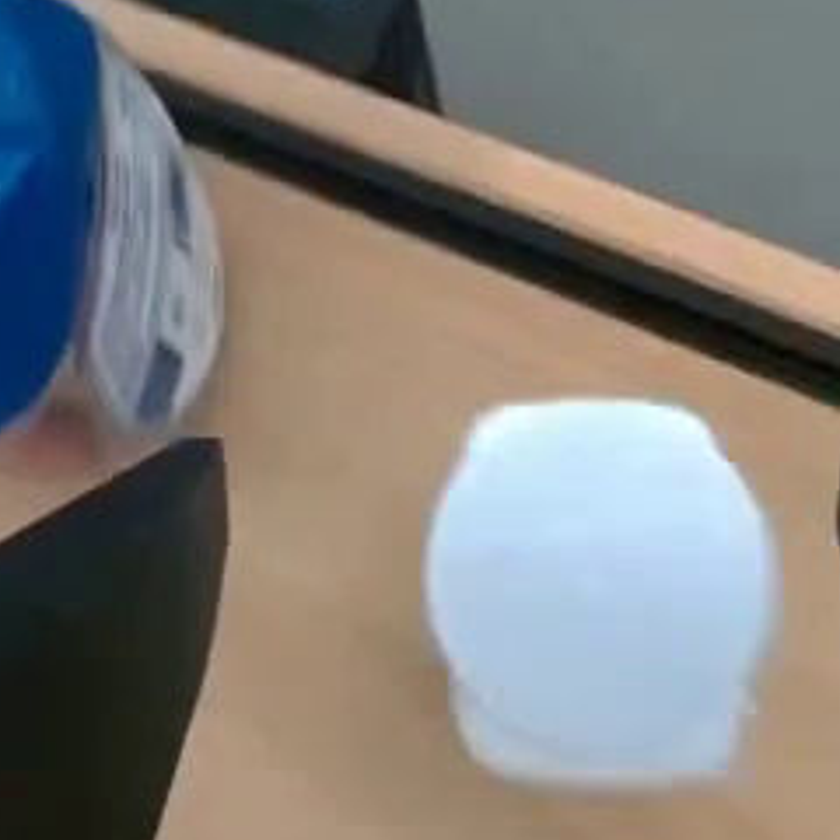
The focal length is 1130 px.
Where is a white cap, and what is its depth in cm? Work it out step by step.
Location: (600, 554)
Edge pixels: (428, 593), (775, 593)
Size in pixels = 775 − 428 = 347 px
Physical size ≈ 3.9 cm
Depth = focal length × physical size / size in pixels = 1130 × 3.9 / 347 = 12.7 cm
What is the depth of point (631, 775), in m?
0.144
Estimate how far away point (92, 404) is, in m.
0.174
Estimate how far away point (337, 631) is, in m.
0.212
